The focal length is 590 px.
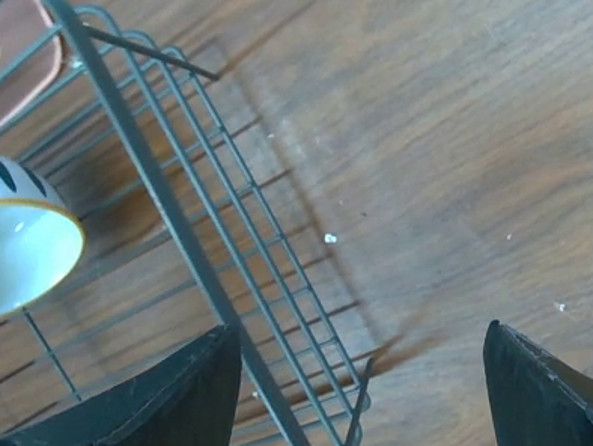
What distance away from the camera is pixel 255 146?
0.322m

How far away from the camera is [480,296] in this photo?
0.959 ft

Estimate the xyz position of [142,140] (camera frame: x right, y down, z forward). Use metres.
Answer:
(-0.053, -0.028, 0.216)

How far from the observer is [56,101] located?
366 mm

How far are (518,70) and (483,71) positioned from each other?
0.015 meters

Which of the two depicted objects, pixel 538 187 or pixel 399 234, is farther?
pixel 399 234

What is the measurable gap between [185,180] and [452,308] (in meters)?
0.164

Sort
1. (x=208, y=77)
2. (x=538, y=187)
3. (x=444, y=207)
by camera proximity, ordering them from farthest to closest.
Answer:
(x=208, y=77)
(x=444, y=207)
(x=538, y=187)

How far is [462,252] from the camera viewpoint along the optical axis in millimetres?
291

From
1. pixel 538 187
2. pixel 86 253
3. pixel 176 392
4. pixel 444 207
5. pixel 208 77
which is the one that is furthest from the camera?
pixel 86 253

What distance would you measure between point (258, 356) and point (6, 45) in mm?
223

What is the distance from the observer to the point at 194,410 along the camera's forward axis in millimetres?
109

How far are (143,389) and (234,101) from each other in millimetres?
239

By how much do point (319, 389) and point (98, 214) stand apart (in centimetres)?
17.1

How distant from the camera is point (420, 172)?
11.40 inches

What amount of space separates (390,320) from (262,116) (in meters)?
0.127

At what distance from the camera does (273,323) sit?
11.27 inches

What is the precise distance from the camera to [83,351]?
16.22 inches

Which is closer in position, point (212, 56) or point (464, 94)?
point (464, 94)

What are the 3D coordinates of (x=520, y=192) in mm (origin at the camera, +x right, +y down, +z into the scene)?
(106, -15, 272)

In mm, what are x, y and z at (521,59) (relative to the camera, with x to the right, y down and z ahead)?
(100, -73, 259)

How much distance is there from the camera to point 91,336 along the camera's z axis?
1.328 feet

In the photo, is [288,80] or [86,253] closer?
[288,80]
